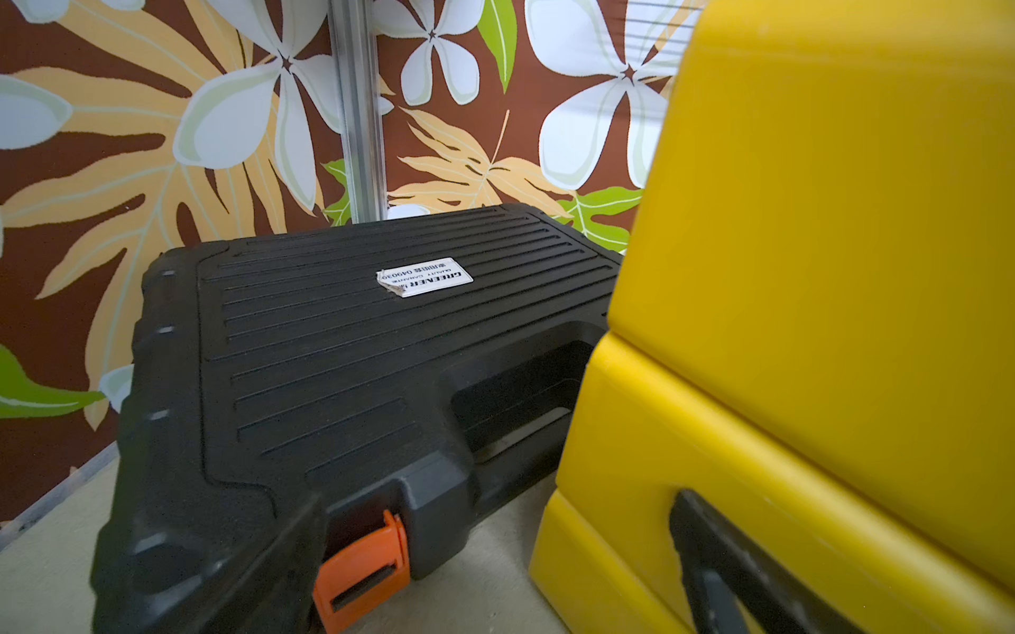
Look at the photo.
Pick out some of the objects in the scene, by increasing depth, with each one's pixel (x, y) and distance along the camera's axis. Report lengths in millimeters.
- yellow plastic container: [811, 338]; 68 mm
- black plastic tool case: [289, 392]; 168 mm

